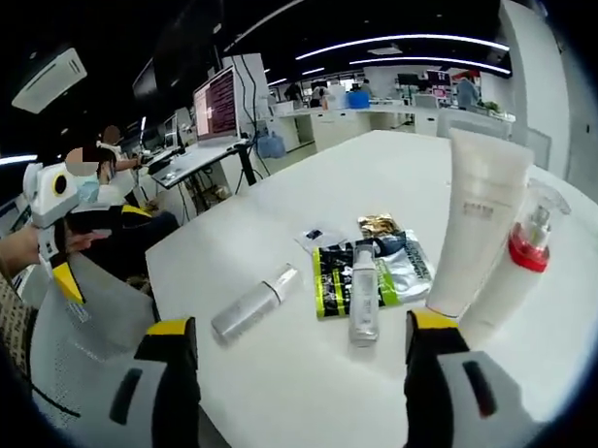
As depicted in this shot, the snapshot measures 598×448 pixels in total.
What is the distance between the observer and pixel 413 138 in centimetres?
77.7

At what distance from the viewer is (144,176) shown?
1451mm

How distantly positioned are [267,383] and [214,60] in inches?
32.96

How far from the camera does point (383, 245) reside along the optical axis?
0.28 metres

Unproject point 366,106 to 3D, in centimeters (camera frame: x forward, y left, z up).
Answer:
(240.4, -94.2, 165.8)

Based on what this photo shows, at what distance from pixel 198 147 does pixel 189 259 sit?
515mm

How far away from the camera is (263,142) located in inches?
135.61

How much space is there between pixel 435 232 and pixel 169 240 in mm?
564

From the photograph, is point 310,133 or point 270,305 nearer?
point 270,305

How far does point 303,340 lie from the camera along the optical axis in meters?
0.19

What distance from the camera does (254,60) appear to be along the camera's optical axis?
11.674ft

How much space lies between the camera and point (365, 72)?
162.72 inches

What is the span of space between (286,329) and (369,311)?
94 millimetres

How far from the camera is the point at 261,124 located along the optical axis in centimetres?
365.4

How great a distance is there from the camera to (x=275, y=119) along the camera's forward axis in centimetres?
338.0

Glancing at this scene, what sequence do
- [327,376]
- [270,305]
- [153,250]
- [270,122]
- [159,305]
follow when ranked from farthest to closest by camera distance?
[270,122] → [153,250] → [159,305] → [270,305] → [327,376]

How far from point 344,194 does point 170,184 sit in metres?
0.41

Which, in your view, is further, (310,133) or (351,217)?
(310,133)

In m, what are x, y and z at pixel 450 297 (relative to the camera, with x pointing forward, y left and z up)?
(0.127, -0.126, -0.061)

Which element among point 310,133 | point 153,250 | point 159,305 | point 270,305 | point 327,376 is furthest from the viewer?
point 310,133

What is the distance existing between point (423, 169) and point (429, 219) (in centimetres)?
25.7

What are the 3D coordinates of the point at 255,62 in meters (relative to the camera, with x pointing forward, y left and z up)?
(3.600, 1.022, 3.805)

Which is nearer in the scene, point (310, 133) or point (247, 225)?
point (247, 225)
